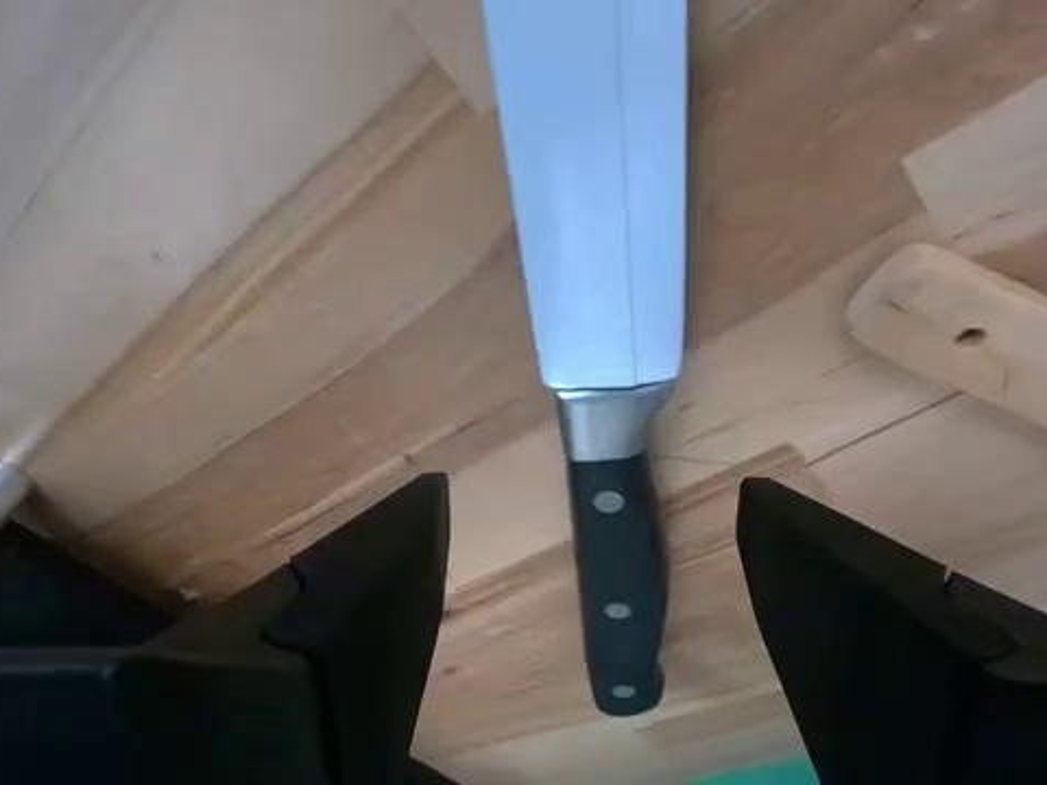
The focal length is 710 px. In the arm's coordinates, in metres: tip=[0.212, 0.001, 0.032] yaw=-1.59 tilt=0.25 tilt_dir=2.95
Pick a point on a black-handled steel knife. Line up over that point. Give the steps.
Black-handled steel knife: at (596, 328)
Spot straight below the gripper: (591, 428)
Error right in the image ≈ 0.001 m
Error up in the image ≈ 0.020 m
Image right, in the arm's axes = (cos(yaw), sin(yaw)) = (cos(-1.59), sin(-1.59)) = (-0.019, -1.000)
Image up, in the arm's axes = (-sin(yaw), cos(yaw)) = (1.000, -0.019)
Move = error right * image right + error up * image up = 0.001 * (-0.019, -1.000) + 0.020 * (1.000, -0.019) = (0.020, -0.001) m
New position = tip + move = (0.212, 0.001) + (0.020, -0.001) = (0.232, 0.000) m
Distance to move = sqrt(0.020^2 + (-0.001)^2) = 0.02002 m
Lined up to begin with (within 0.02 m)? 0.02002 >= 0.02, so no
